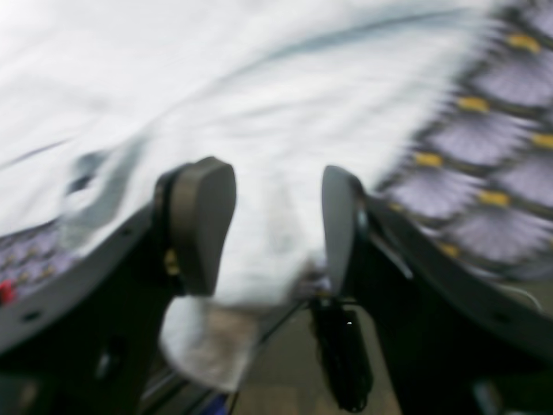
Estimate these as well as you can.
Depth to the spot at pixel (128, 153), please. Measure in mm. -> 297
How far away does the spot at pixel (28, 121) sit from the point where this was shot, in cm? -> 37
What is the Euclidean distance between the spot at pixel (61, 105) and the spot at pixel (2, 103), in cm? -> 12
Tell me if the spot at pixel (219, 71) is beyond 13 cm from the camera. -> Yep.
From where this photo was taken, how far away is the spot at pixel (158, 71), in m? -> 0.28
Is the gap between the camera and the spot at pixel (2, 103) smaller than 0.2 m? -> Nope.
